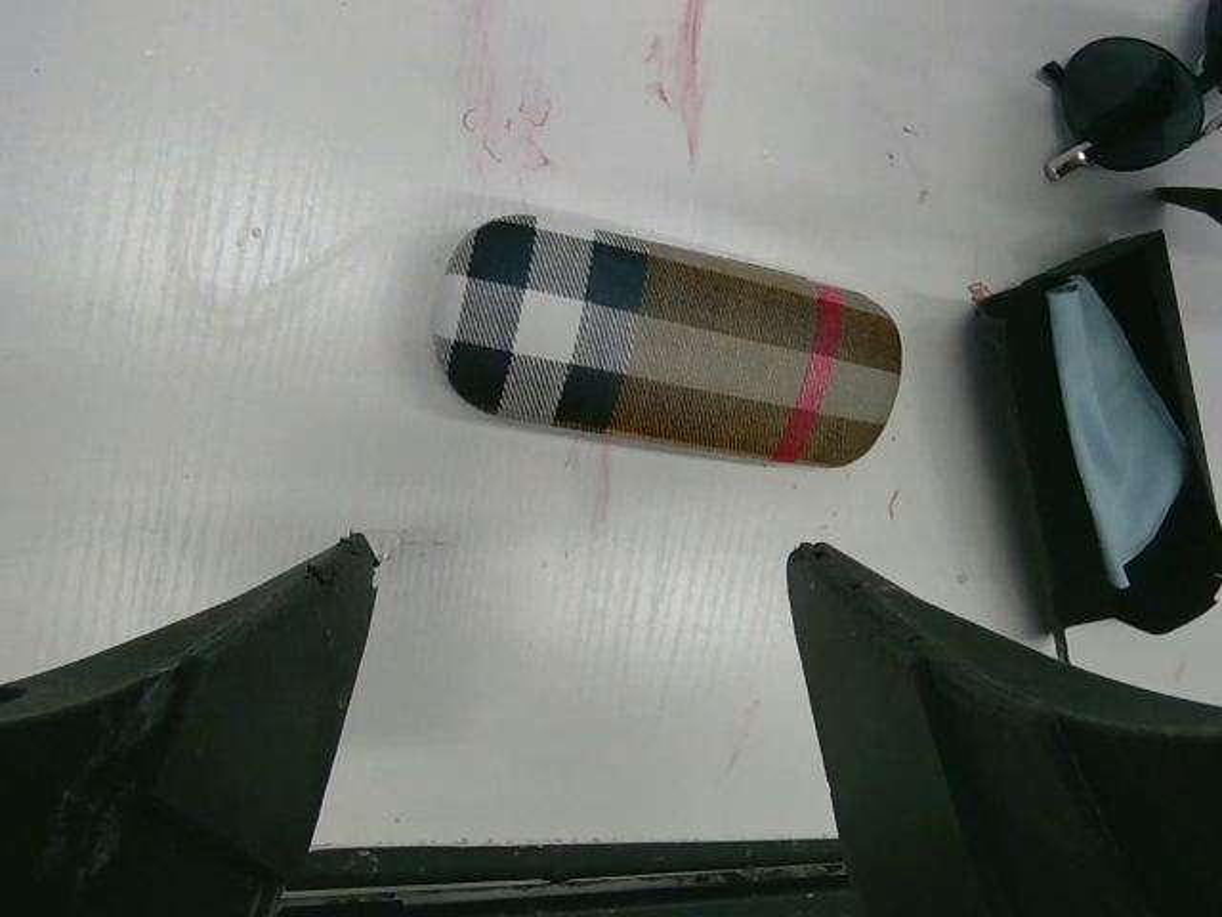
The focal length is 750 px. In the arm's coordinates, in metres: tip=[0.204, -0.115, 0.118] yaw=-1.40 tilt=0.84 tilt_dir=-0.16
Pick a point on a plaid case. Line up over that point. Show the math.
Plaid case: pixel (575, 329)
Spot straight below the gripper: (487, 495)
Gap right in the picture ≈ 0.019 m
Gap up in the picture ≈ 0.052 m
Picture right, in the arm's axes = (cos(yaw), sin(yaw)) = (cos(-1.40), sin(-1.40)) = (0.170, -0.985)
Picture up, in the arm's axes = (-sin(yaw), cos(yaw)) = (0.985, 0.170)
Move = gap right · picture right + gap up · picture up = 0.019 · (0.170, -0.985) + 0.052 · (0.985, 0.170) = (0.054, -0.010) m
Goal = tip + move = (0.204, -0.115) + (0.054, -0.010) = (0.258, -0.125) m
Length of the move = √(0.054² + (-0.010)²) = 0.055 m
Lined up before the move (within 0.02 m)? 0.055 ≥ 0.02, so no
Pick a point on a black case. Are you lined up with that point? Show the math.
Black case: pixel (1173, 574)
Spot straight below the gripper: (487, 495)
Gap right in the picture ≈ 0.303 m
Gap up in the picture ≈ -0.047 m
Picture right, in the arm's axes = (cos(yaw), sin(yaw)) = (cos(-1.40), sin(-1.40)) = (0.170, -0.985)
Picture up, in the arm's axes = (-sin(yaw), cos(yaw)) = (0.985, 0.170)
Move = gap right · picture right + gap up · picture up = 0.303 · (0.170, -0.985) + (-0.047) · (0.985, 0.170) = (0.005, -0.306) m
Goal = tip + move = (0.204, -0.115) + (0.005, -0.306) = (0.209, -0.421) m
Length of the move = √(0.005² + (-0.306)²) = 0.306 m
Lined up (within 0.02 m)? 0.306 ≥ 0.02, so no
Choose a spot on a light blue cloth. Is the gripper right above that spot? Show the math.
Light blue cloth: pixel (1131, 449)
Spot straight below the gripper: (487, 495)
Gap right in the picture ≈ 0.283 m
Gap up in the picture ≈ 0.008 m
Picture right, in the arm's axes = (cos(yaw), sin(yaw)) = (cos(-1.40), sin(-1.40)) = (0.170, -0.985)
Picture up, in the arm's axes = (-sin(yaw), cos(yaw)) = (0.985, 0.170)
Move = gap right · picture right + gap up · picture up = 0.283 · (0.170, -0.985) + 0.008 · (0.985, 0.170) = (0.056, -0.277) m
Goal = tip + move = (0.204, -0.115) + (0.056, -0.277) = (0.260, -0.392) m
Length of the move = √(0.056² + (-0.277)²) = 0.283 m
Lined up (within 0.02 m)? 0.283 ≥ 0.02, so no
